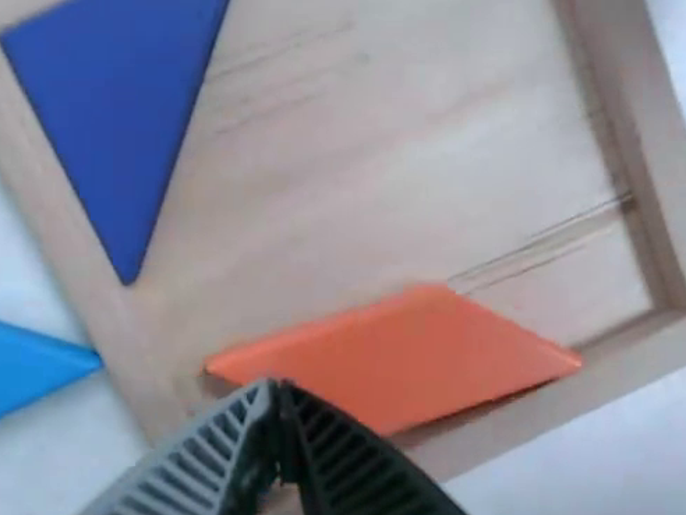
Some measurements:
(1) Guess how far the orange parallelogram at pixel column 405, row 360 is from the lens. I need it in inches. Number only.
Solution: 4.9
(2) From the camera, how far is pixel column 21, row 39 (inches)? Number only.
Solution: 4.3
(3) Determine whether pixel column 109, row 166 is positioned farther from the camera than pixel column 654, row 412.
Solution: No.
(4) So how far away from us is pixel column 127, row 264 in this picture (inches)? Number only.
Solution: 4.5
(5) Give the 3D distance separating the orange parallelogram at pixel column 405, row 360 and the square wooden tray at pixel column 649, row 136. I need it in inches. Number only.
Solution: 2.5
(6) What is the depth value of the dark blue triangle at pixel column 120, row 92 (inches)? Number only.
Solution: 4.4
